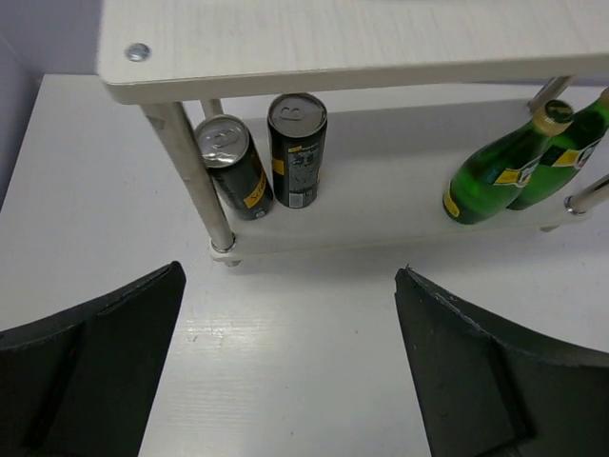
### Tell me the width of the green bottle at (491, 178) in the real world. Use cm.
5.3

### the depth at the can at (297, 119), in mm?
343

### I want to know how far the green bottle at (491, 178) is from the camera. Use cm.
37.8

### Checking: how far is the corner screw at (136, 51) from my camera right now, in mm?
191

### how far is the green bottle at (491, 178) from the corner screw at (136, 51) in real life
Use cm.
33.8

